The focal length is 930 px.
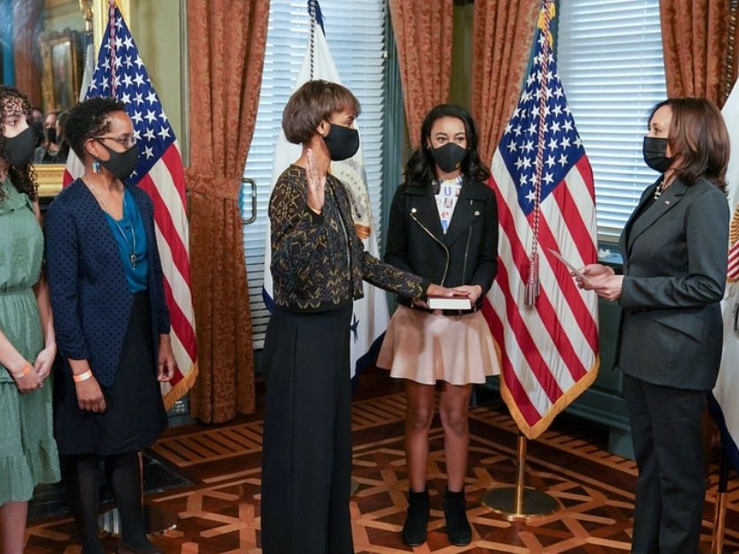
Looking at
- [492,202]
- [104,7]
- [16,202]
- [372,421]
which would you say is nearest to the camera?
[16,202]

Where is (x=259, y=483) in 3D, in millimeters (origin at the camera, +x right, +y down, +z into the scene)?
(-485, 906, 4070)

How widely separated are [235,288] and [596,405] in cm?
195

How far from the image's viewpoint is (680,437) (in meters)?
2.86

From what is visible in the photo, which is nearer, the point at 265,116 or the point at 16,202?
the point at 16,202

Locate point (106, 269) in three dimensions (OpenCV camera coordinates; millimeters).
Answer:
(-805, -23, 2824)

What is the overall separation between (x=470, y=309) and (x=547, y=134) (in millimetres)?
895

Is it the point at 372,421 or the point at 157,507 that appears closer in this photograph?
the point at 157,507

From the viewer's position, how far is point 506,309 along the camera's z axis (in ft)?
12.6

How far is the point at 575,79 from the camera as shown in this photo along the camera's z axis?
5.03m

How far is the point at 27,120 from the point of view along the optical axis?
265cm

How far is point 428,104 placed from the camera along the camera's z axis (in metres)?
5.40

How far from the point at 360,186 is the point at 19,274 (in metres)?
1.88

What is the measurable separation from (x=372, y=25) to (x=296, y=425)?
11.3 ft

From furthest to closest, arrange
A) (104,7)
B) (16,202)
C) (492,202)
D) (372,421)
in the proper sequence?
(372,421) > (104,7) > (492,202) > (16,202)

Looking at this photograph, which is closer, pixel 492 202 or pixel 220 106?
pixel 492 202

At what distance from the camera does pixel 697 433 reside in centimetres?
287

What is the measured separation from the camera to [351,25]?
5484 mm

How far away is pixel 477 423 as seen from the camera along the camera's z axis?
5.07 meters

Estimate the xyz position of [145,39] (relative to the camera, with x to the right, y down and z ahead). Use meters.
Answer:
(-1.11, -1.18, 4.56)

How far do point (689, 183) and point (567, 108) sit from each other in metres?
1.00

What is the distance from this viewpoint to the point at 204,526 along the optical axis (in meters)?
3.60

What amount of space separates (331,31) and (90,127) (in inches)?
109
